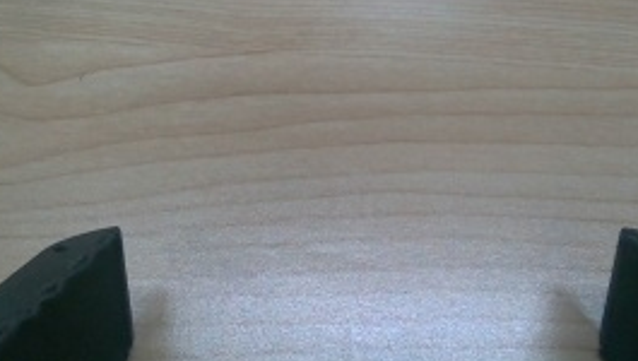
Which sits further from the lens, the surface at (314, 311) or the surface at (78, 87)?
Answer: The surface at (78, 87).
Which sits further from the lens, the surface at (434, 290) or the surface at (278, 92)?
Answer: The surface at (278, 92).
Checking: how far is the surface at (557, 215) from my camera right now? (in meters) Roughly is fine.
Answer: 0.12 m.
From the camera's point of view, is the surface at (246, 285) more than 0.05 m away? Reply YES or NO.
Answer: YES.
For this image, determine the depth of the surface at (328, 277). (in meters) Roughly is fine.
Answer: 0.11 m.
